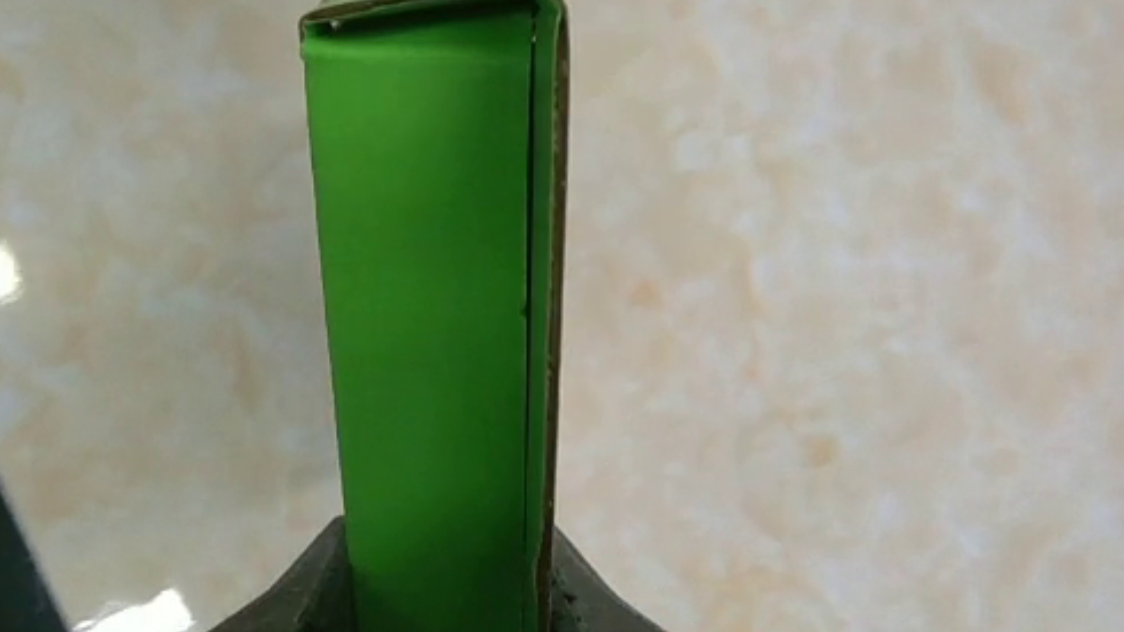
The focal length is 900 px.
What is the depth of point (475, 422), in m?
0.106
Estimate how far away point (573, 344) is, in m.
0.300
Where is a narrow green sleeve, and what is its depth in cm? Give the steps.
Location: (429, 431)
Edge pixels: (335, 407), (557, 407)
Apparent size = 557 − 335 = 222 px
Physical size ≈ 2.6 cm
Depth = focal length × physical size ÷ apparent size = 900 × 2.6 ÷ 222 = 10.5 cm
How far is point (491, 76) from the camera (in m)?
0.088
